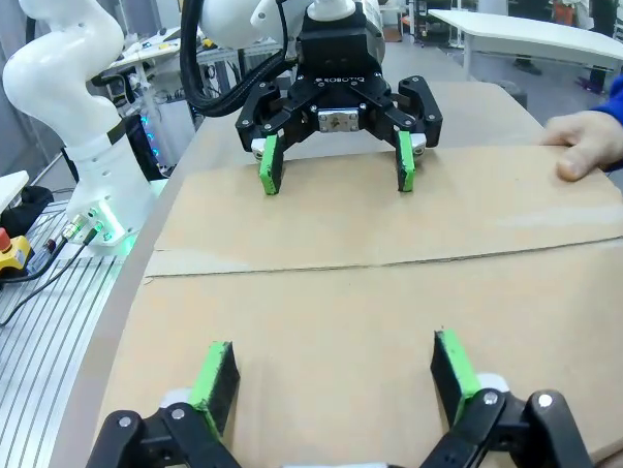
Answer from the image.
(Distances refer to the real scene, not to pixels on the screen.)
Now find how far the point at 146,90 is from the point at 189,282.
Best guess: 198.4 centimeters.
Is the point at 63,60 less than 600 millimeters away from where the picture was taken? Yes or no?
Yes.
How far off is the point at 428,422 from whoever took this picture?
I'd estimate 12.0 centimeters.
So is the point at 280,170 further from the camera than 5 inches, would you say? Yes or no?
Yes.
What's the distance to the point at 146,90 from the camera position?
179.9 centimeters.
